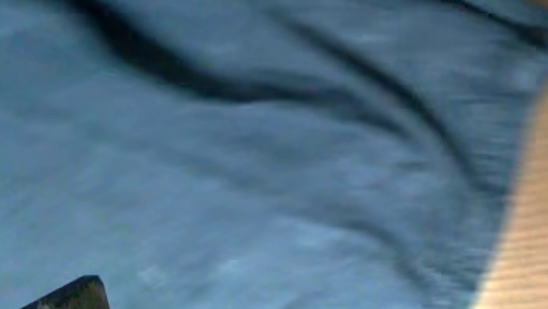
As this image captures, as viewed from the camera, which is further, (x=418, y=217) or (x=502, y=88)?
(x=418, y=217)

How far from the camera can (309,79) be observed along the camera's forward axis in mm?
186

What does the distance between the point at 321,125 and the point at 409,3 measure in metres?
0.058

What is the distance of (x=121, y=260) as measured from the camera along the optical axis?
24.1 cm

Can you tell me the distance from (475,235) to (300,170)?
0.081 m

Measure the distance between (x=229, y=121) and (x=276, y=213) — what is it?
0.150 ft

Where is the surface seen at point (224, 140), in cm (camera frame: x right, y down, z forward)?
(-1.9, -0.6, 20.4)

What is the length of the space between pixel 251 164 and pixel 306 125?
0.098ft

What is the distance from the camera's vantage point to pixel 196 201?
21.9cm

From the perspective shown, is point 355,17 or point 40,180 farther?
point 40,180

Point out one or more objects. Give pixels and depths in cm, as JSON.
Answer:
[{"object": "navy shorts", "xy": [168, 124], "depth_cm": 20.6}]

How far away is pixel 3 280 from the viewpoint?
26.0 cm

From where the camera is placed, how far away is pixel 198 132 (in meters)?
0.205

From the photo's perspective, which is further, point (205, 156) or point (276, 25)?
point (205, 156)

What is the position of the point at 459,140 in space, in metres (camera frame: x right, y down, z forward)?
(0.074, -0.006, 0.183)

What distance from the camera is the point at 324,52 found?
0.180 m

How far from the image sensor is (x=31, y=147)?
8.82 inches

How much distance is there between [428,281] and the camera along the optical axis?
0.213 metres
